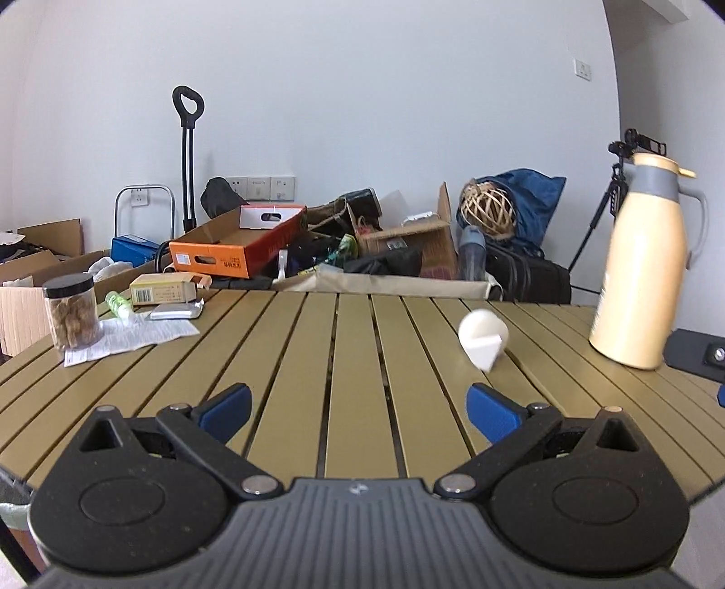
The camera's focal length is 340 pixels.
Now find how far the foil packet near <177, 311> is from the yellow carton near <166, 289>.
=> approx 70 mm
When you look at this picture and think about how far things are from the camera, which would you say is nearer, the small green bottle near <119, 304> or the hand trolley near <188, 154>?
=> It looks like the small green bottle is nearer.
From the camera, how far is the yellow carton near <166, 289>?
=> It's roughly 532 mm from the lens.
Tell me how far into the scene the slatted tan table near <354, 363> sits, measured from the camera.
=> Estimated at 395 mm.
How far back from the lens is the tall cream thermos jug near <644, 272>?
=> 349 mm, roughly.
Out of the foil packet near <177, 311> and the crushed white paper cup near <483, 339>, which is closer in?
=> Looks like the crushed white paper cup.
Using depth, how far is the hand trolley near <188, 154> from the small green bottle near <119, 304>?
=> Approximately 623 mm.
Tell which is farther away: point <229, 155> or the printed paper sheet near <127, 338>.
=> It would be point <229, 155>.
